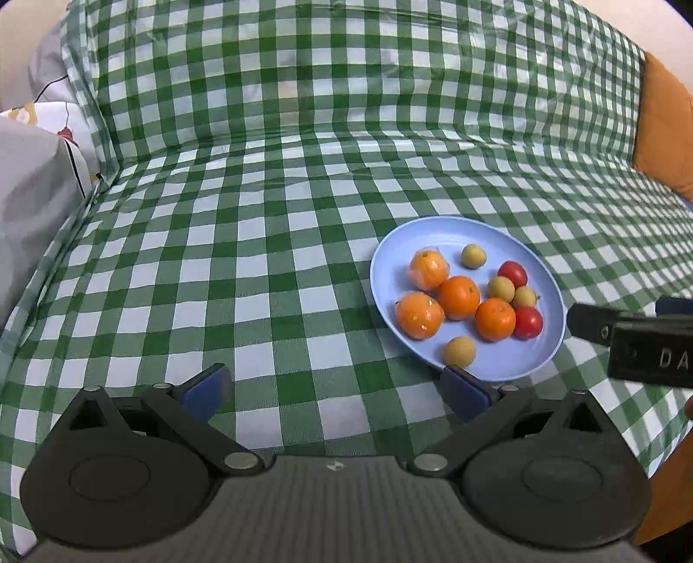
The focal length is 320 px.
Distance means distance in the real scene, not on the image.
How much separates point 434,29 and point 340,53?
0.191 metres

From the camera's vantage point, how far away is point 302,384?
23.9 cm

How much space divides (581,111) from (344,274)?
0.765 m

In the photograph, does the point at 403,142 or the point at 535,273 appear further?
the point at 403,142

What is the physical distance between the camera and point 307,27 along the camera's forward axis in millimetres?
404

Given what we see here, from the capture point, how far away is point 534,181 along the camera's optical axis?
0.465 meters

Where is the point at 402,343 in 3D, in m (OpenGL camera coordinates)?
(0.054, -0.046, -0.264)

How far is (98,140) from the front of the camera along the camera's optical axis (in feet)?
1.280

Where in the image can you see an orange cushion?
[667, 126]

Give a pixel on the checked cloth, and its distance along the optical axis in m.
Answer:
(260,243), 0.351 m

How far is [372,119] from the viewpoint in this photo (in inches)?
21.27

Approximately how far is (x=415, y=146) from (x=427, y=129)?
0.343 feet

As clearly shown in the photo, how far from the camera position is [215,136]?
49.4cm

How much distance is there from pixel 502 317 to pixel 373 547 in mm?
252

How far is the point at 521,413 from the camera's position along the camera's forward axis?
0.075m

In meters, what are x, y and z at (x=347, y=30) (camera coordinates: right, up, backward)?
(0.016, 0.443, -0.422)

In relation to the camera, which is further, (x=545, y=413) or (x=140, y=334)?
(x=140, y=334)

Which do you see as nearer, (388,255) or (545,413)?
(545,413)

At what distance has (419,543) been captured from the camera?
0.038 metres

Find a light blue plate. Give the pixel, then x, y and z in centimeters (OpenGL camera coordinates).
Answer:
[537,360], at (17.3, -6.2, -23.7)
